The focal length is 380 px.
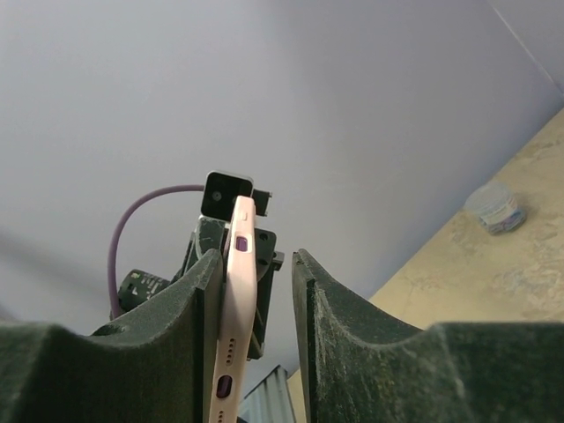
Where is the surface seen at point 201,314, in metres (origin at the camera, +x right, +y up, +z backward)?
(-0.020, -0.025, -0.092)

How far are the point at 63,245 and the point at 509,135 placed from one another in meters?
0.831

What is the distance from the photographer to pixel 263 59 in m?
0.657

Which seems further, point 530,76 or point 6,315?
point 530,76

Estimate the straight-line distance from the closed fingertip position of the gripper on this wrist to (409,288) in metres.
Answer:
0.533

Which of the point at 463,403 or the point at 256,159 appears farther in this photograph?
the point at 256,159

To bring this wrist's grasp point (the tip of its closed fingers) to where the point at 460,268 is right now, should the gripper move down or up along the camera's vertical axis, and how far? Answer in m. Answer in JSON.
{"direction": "down", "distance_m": 0.066}

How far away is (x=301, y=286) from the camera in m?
0.108

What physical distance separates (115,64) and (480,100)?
64.3 centimetres

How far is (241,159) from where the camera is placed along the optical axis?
0.673 meters

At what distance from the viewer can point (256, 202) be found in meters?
0.346

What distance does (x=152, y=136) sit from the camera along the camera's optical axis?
0.651 m

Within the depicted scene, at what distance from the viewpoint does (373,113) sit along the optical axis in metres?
0.689

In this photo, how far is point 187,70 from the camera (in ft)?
2.115

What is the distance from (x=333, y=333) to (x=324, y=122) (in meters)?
0.641

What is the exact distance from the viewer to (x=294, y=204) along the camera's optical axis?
2.274 ft

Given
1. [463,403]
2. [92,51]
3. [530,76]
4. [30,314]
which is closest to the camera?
[463,403]

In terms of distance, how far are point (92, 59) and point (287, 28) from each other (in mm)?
334

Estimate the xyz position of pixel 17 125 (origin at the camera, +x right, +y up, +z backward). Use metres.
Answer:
(-0.452, 0.147, -0.626)

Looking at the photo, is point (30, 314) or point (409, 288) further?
point (30, 314)

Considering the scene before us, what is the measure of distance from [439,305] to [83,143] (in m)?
0.622

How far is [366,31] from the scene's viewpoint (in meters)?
0.671

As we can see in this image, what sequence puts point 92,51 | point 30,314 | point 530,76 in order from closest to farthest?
point 92,51
point 30,314
point 530,76

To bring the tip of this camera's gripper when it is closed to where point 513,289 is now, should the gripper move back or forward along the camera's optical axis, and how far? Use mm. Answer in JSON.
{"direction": "forward", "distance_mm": 319}

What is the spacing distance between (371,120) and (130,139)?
0.423 m

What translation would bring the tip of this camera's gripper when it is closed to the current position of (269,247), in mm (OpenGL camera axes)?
(0, -10, -146)

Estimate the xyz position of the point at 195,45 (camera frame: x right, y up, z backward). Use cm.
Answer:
(-14.7, 28.0, -64.1)
